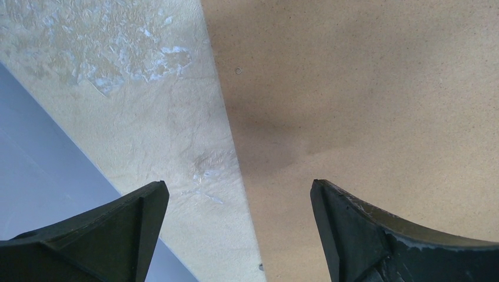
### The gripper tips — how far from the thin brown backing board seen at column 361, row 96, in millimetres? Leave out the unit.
89

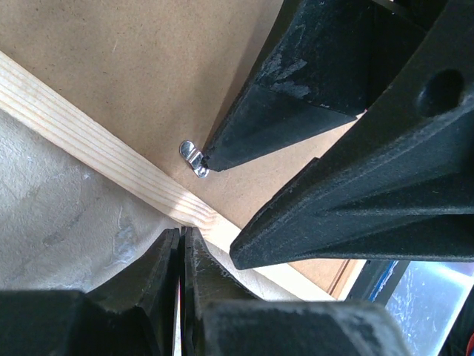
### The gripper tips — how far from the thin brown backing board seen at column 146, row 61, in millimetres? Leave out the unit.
77

